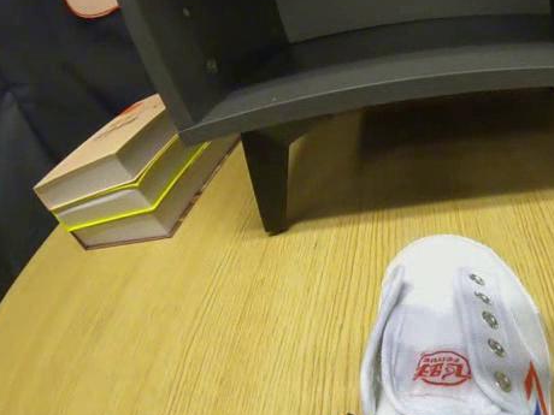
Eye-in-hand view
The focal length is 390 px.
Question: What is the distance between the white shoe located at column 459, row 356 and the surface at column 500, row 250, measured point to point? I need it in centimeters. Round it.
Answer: roughly 13 cm

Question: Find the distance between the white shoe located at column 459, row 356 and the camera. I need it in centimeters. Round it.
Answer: About 11 cm.

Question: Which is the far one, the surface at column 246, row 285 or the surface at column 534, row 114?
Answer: I'd go with the surface at column 534, row 114.

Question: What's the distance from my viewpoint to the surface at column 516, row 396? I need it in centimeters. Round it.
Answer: It's roughly 10 cm from the lens.

